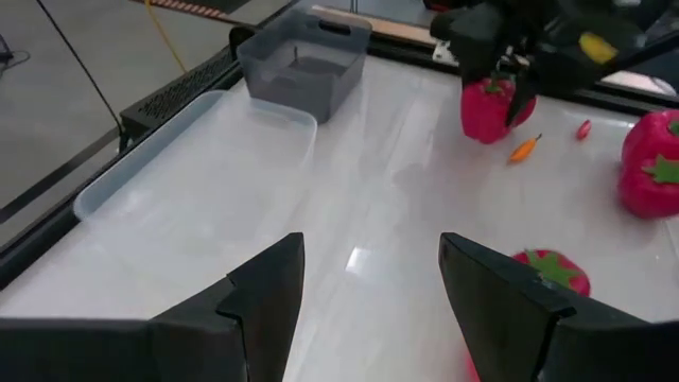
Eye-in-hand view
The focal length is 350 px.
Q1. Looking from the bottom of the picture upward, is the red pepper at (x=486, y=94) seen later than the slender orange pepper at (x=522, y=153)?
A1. Yes.

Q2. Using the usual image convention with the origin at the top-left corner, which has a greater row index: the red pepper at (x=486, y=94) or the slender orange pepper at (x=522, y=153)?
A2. The slender orange pepper.

